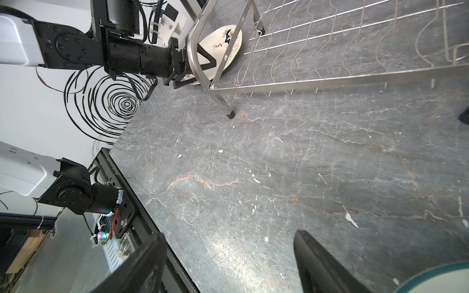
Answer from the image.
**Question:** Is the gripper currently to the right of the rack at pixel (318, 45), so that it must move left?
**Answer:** No

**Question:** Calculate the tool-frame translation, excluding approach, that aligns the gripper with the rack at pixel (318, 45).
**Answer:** Right by 17.2 cm and up by 10.7 cm

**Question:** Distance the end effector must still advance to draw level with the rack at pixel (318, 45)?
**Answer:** ~29.1 cm

